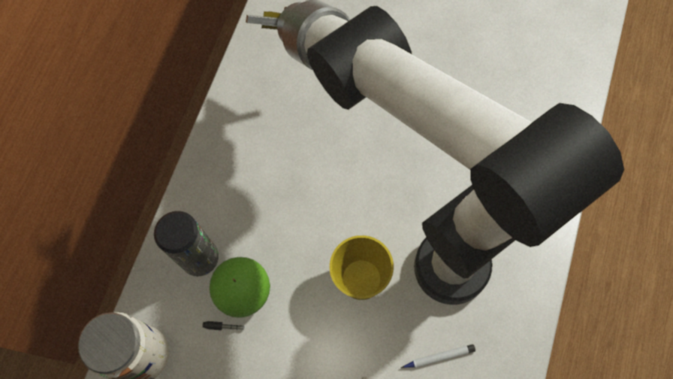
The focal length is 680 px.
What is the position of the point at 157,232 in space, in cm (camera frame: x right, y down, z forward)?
(-21.2, 5.1, 80.7)

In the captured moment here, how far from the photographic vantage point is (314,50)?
68.9 cm

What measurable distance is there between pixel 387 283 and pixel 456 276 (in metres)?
0.084

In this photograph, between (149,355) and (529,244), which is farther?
(149,355)

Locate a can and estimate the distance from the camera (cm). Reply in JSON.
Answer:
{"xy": [185, 243], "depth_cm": 80.1}

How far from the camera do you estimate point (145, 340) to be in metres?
0.789

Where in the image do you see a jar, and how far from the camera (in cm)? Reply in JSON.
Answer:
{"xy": [122, 347], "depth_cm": 76.6}

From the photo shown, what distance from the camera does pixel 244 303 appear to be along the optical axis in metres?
0.848

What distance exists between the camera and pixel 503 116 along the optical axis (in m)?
0.536

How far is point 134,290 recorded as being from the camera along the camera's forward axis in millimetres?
921

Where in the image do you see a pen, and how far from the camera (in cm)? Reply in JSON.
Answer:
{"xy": [441, 356], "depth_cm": 86.9}

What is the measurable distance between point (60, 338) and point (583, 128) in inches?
48.51

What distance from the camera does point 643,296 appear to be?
1514mm

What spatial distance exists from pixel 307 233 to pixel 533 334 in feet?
1.072

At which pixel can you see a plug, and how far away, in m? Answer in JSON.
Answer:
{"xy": [221, 325], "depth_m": 0.891}

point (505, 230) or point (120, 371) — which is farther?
point (120, 371)

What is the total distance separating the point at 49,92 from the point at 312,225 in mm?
514

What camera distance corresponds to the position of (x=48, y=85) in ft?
3.638

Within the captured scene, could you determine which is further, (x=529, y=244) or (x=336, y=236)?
(x=336, y=236)

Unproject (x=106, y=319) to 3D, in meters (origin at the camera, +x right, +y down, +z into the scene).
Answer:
(-0.263, 0.149, 0.777)

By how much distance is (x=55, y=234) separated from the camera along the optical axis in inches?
49.80
